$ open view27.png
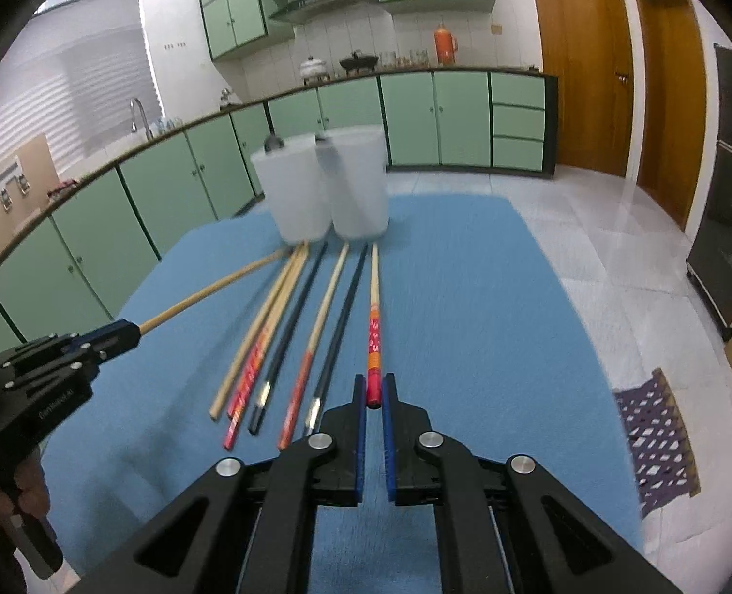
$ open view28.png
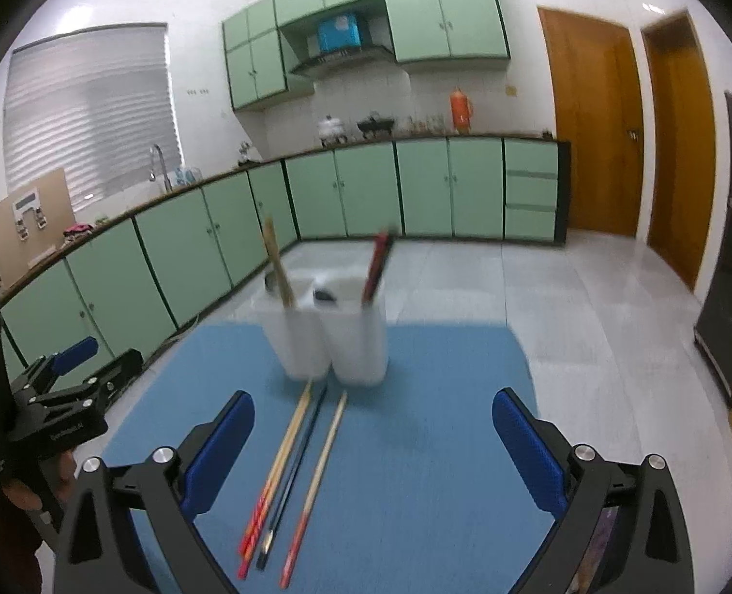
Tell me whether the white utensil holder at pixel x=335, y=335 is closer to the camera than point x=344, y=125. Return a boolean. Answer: True
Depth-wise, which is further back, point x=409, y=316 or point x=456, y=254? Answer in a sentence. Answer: Point x=456, y=254 is deeper.
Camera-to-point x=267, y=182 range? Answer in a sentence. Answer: It's 206.6 cm away.
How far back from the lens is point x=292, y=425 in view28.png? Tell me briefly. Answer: Roughly 30.9 cm from the viewpoint.
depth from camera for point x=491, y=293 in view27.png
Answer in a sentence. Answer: It's about 24.7 cm away.
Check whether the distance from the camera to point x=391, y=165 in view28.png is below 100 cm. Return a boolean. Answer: False
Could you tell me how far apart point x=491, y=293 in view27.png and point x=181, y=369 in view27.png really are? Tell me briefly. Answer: Approximately 29.6 cm.
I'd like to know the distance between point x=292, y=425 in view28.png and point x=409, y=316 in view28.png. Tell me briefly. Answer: About 108.5 cm apart.
